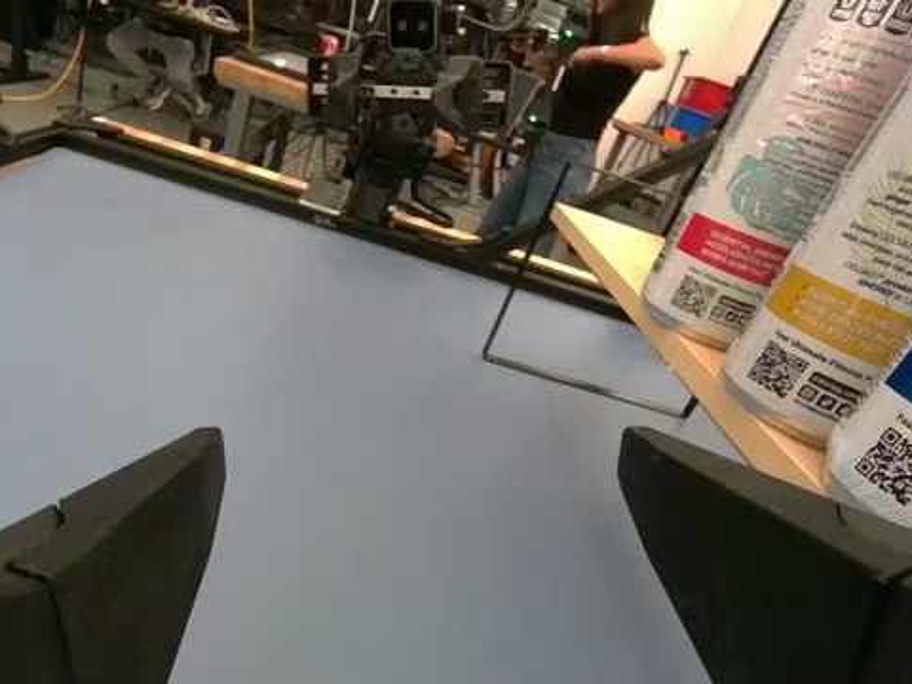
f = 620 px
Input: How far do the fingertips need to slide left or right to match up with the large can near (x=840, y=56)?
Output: Right: 16.2 cm
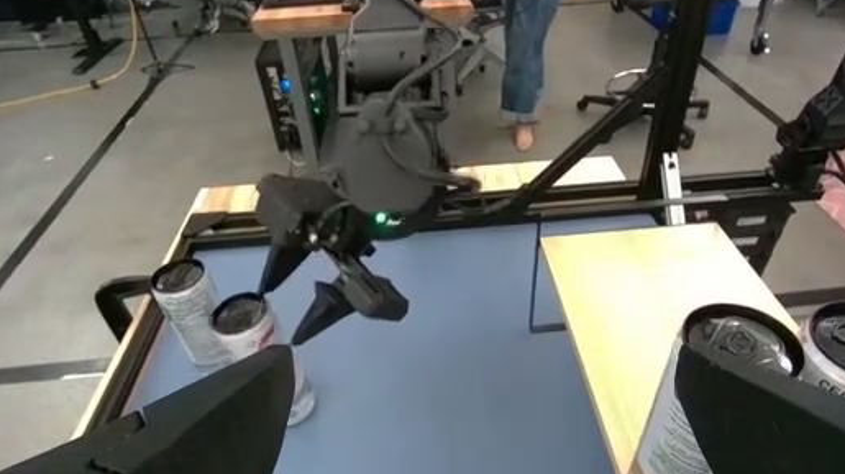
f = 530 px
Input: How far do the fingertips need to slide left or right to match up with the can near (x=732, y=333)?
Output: Right: 14.1 cm
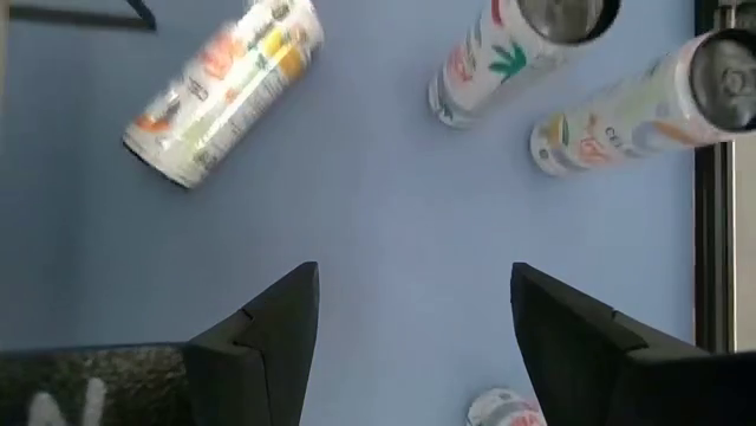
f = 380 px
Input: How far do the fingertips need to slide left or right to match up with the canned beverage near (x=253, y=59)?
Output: Left: 9.7 cm
